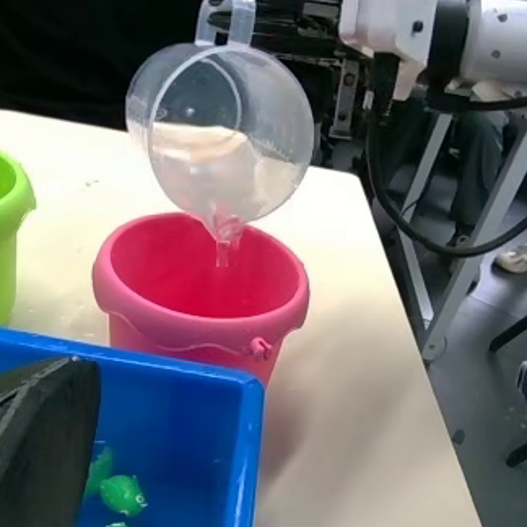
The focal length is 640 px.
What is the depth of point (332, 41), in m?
0.314
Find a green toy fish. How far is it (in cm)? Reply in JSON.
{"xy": [119, 492], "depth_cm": 27.7}
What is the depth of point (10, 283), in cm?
36.4
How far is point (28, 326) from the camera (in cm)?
38.6
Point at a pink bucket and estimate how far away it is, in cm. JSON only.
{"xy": [169, 275], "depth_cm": 35.6}
